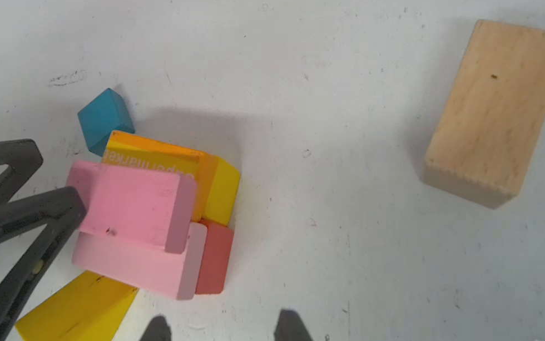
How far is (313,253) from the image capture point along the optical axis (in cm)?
18.0

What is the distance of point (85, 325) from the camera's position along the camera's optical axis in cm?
17.9

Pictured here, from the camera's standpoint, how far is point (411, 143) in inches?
7.09

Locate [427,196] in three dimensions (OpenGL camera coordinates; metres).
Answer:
(0.064, -0.009, -0.174)

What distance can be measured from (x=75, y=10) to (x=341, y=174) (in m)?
0.242

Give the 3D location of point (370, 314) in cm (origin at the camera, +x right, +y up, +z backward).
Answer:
(3.8, -5.4, -16.9)

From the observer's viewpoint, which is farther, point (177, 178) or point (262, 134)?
point (262, 134)

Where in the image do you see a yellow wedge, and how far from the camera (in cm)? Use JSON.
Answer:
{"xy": [74, 319], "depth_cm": 18.0}

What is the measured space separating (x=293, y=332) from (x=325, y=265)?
8.9 cm

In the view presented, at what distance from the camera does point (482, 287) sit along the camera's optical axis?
6.37 inches

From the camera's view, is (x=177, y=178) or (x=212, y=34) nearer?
(x=177, y=178)

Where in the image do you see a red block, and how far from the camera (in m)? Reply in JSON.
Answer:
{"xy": [216, 258], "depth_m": 0.179}

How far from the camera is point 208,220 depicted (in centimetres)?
17.1

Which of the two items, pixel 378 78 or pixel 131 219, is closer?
pixel 131 219

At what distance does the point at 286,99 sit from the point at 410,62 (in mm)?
61

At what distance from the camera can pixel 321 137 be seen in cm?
19.2

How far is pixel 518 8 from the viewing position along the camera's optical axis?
181 millimetres

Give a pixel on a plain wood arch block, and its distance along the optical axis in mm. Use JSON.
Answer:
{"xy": [499, 113], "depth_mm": 145}

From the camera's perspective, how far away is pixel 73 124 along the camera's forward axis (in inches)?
9.50

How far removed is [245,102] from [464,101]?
0.103 meters
